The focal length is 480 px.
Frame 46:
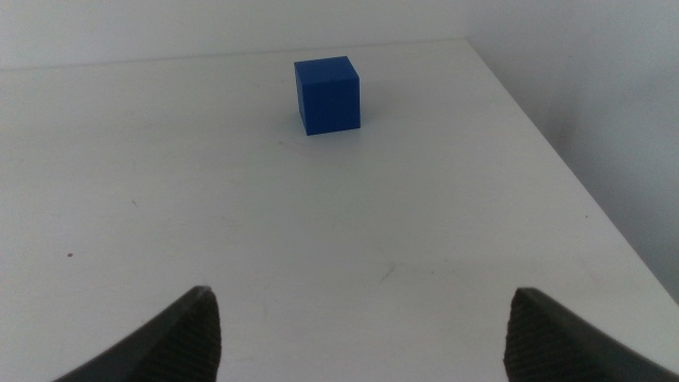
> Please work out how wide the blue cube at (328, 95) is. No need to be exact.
0.05 m
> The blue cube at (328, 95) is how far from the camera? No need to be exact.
0.43 m
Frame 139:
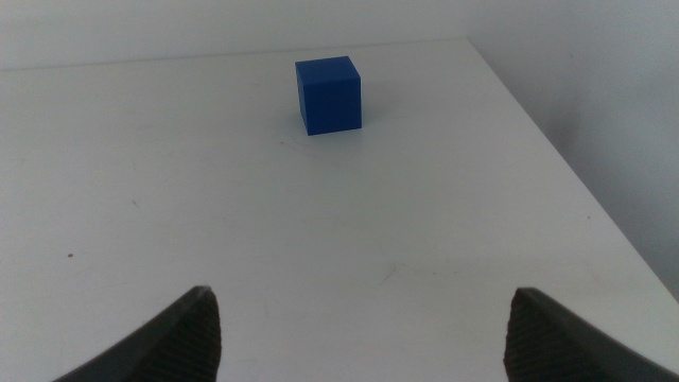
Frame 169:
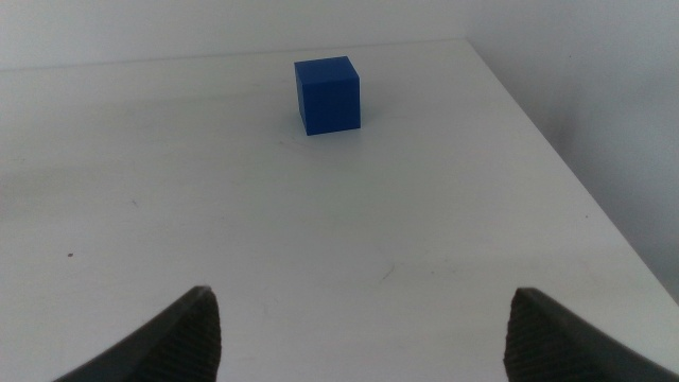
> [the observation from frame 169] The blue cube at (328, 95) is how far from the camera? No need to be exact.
0.43 m
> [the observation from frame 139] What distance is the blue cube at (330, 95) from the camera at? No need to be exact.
0.43 m
